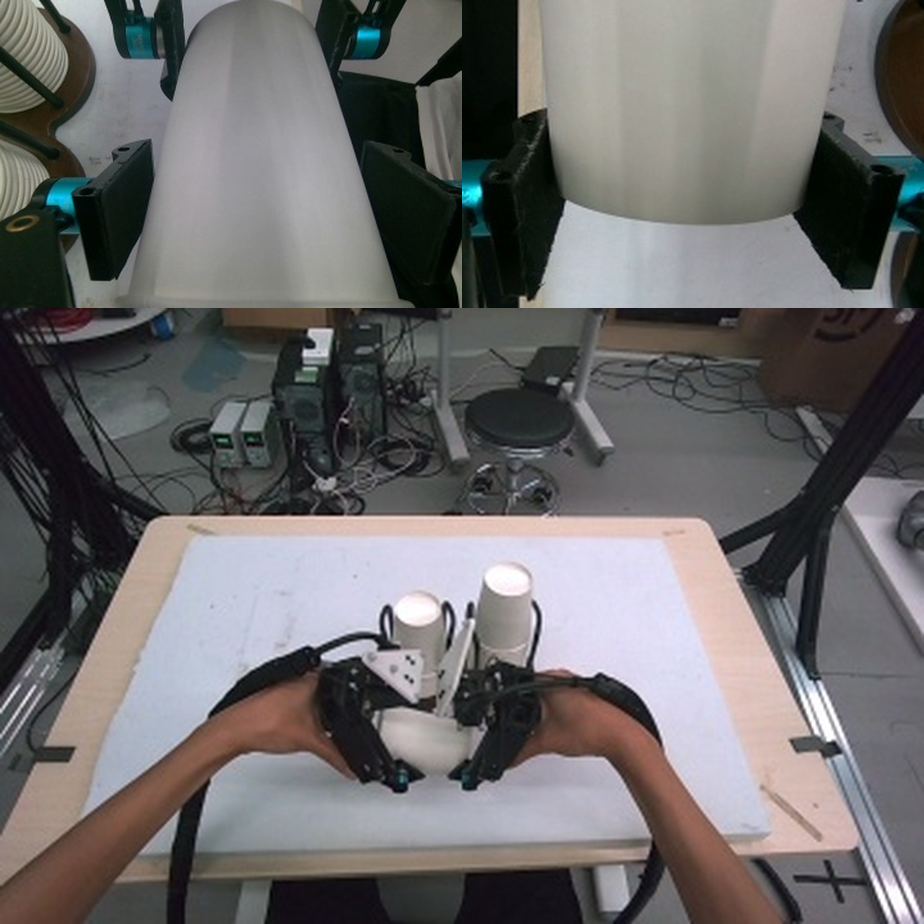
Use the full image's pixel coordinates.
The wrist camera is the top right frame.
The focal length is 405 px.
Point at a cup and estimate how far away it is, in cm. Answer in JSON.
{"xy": [680, 75], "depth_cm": 5.7}
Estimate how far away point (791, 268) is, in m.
0.195
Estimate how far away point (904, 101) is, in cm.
18.5
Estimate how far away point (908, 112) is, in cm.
18.5
